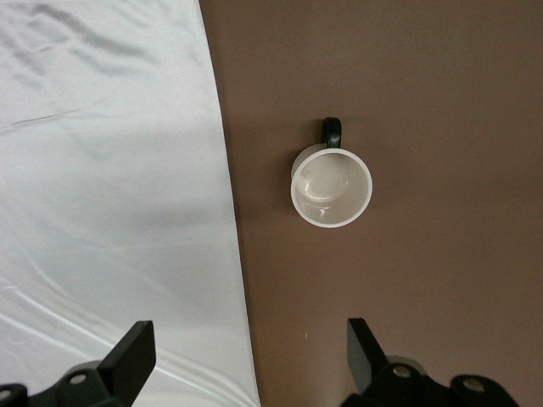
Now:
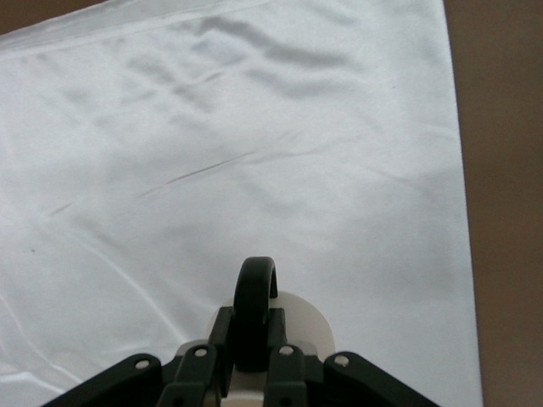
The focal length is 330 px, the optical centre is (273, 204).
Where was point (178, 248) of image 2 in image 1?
[21, 175]
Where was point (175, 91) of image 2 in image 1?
[16, 54]
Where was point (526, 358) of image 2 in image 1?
[279, 290]
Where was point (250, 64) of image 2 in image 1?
[73, 45]
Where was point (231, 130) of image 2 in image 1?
[60, 91]
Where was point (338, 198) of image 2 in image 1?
[139, 153]
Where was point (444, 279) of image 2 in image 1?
[218, 224]
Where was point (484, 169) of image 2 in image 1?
[243, 146]
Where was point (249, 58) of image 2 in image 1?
[71, 39]
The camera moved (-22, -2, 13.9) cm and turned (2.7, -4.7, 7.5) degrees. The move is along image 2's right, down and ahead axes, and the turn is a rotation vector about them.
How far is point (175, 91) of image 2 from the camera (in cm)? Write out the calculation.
In image 1: (16, 54)
Lens distortion: small
Without the rotation = (16, 54) rotated by (-2.7, 4.7, -7.5) degrees = (46, 111)
Parallax in x = 46 − 175 = -129 px
Pixels from centre = 46 − 273 = -227 px
Depth = (focal length × move right − pixels from centre × move ahead) / parallax = (330 × (-22) − (-227) × 13.9) / (-129) = (-7260 − (-3155.3)) / (-129) = -4104.7 / (-129) = 31.8 cm
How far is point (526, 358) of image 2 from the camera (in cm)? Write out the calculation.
In image 1: (279, 290)
Lens distortion: small
Without the rotation = (279, 290) rotated by (-2.7, 4.7, -7.5) degrees = (319, 304)
Parallax in x = 319 − 526 = -207 px
Pixels from centre = 319 − 273 = 46 px
Depth = (focal length × move right − pixels from centre × move ahead) / parallax = (330 × (-22) − 46 × 13.9) / (-207) = (-7260 − 639.4) / (-207) = -7899.4 / (-207) = 38.2 cm
